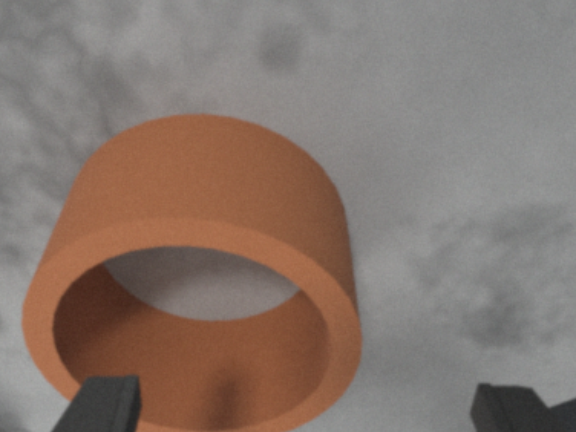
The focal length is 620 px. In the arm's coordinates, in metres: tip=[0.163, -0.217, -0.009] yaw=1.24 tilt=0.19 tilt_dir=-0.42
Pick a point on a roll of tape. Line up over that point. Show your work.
Roll of tape: at (204, 206)
Spot straight below the gripper: (296, 141)
Gap right in the picture ≈ -0.023 m
Gap up in the picture ≈ 0.008 m (as if seen from straight overhead; perspective puts the point's pixel below the landing spot)
Picture right, in the arm's axes = (cos(yaw), sin(yaw)) = (cos(1.24), sin(1.24)) = (0.325, 0.946)
Picture up, in the arm's axes = (-sin(yaw), cos(yaw)) = (-0.946, 0.325)
Move = gap right × picture right + gap up × picture up = -0.023 × (0.325, 0.946) + 0.008 × (-0.946, 0.325) = (-0.015, -0.019) m
Target = tip + move = (0.163, -0.217) + (-0.015, -0.019) = (0.148, -0.236) m
Length of the move = √((-0.015)² + (-0.019)²) = 0.024 m
Lined up before the move (within 0.02 m)? 0.024 ≥ 0.02, so no
